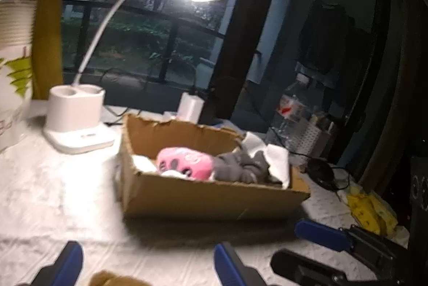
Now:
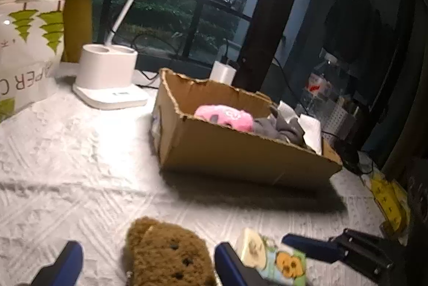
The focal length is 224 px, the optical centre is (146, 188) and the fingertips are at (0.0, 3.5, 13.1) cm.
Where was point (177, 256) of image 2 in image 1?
out of view
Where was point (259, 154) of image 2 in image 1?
[219, 197]
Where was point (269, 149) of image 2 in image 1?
[228, 192]
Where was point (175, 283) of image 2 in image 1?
out of view
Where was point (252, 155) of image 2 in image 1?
[211, 199]
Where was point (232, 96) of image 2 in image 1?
[196, 133]
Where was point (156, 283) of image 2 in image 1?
out of view
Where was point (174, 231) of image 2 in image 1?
[128, 285]
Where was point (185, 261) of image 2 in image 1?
out of view
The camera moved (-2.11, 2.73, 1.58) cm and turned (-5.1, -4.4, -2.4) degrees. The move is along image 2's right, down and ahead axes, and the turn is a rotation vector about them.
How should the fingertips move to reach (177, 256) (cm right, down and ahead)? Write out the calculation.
In image 1: out of view, so can't triangulate
Depth ≈ 12.2 cm
Right of the camera ≈ 1.7 cm
Down from the camera ≈ 3.9 cm
Offset = (right, down, depth) - fingertips = (1.7, 3.9, 12.2) - (0.0, 3.5, 13.1) = (1.7, 0.4, -0.9) cm
Between the fingers? yes
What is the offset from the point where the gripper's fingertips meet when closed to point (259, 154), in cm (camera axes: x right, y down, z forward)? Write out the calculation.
In image 1: (219, 197)
Lens distortion: too large to triangulate
Depth ≈ 20.0 cm
Right of the camera ≈ 11.2 cm
Down from the camera ≈ -3.4 cm
Offset = (right, down, depth) - fingertips = (11.2, -3.4, 20.0) - (0.0, 3.5, 13.1) = (11.2, -6.9, 6.9) cm
Between the fingers? no
